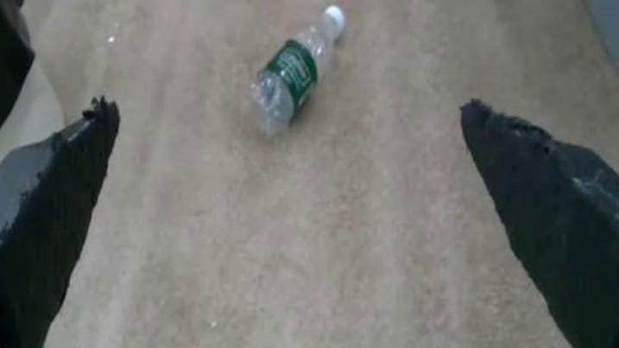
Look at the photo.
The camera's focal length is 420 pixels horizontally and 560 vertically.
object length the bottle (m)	0.176
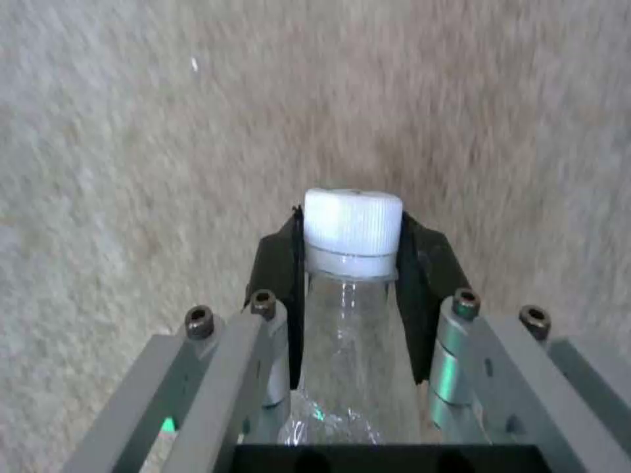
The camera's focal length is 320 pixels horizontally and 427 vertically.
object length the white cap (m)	0.034
